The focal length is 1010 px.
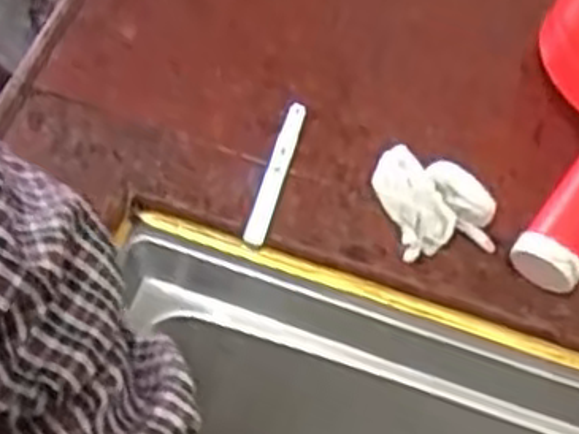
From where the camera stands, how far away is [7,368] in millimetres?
342

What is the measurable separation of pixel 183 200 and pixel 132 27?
147 millimetres

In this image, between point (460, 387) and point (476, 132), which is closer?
point (460, 387)

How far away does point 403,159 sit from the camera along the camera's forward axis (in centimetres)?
57.9

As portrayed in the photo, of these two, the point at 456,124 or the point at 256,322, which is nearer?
the point at 256,322

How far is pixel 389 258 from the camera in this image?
57.0cm

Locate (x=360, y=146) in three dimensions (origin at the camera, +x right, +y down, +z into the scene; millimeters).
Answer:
(43, -43, 616)

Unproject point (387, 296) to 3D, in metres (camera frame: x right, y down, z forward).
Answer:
(0.054, 0.044, 0.564)

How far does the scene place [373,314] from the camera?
564 millimetres

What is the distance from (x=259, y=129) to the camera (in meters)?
0.629

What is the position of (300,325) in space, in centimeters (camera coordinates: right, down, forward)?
(0.6, 6.1, 57.1)

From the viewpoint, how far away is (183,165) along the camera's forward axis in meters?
0.590

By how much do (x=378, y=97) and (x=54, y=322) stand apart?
341mm

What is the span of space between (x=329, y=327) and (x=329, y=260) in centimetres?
3.7

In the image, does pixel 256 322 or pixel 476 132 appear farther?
pixel 476 132

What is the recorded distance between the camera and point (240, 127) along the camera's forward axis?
62.9 cm

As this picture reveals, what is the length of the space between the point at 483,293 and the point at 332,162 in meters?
0.116

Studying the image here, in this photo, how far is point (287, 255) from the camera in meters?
0.569

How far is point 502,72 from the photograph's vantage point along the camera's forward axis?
26.79 inches

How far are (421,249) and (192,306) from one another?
0.438ft

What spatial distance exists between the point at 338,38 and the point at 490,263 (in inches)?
7.99
